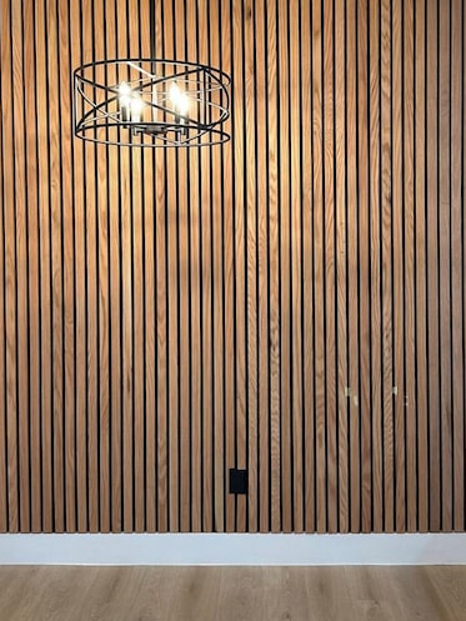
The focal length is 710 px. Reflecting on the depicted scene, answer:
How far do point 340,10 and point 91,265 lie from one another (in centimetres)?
174

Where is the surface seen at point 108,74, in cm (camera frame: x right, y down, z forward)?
(-61, -115, 336)

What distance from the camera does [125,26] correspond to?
336 centimetres

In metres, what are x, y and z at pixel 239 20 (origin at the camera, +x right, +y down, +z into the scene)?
(0.03, -1.41, 3.33)

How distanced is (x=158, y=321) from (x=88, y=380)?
446 millimetres

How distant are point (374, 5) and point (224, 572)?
2.82m

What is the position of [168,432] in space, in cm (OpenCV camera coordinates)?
(-31, 59, 355)

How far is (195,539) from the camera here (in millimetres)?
3566

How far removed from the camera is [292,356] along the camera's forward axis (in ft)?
11.4

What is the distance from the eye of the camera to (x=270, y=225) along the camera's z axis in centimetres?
342

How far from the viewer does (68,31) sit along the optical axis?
3365 millimetres

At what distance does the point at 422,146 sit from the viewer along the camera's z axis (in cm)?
335

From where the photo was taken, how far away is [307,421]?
3.50m

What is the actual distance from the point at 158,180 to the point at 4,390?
127cm

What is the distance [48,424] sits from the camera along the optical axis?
3566mm

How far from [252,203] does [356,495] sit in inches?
59.5

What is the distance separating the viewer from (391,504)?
3.52 metres

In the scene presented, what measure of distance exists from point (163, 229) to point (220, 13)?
109 cm
